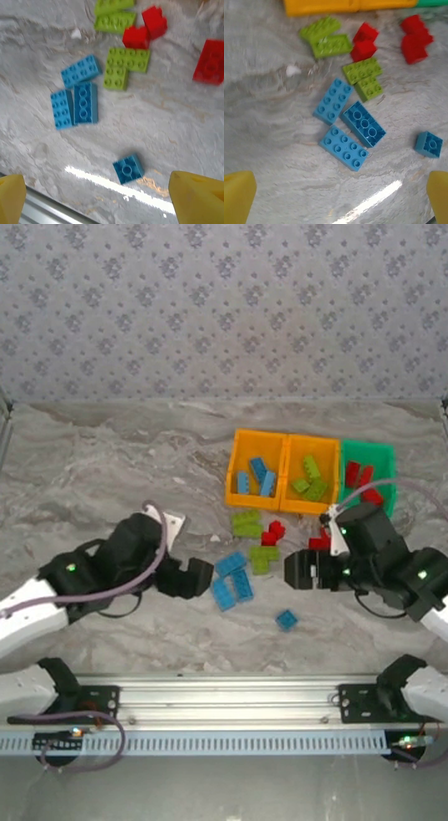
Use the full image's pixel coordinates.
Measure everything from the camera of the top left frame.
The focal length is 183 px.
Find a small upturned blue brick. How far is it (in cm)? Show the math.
Location: (128, 168)
Opposite edges: (116, 174), (141, 163)
Size in pixels = √((141 - 116)² + (174 - 163)²) = 27 px
Real size ≈ 3.7 cm
Depth = focal length × real size / size in pixels = 183 × 3.7 / 27 = 25.1 cm
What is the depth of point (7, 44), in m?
0.396
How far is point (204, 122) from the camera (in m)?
0.231
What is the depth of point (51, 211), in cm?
31.9
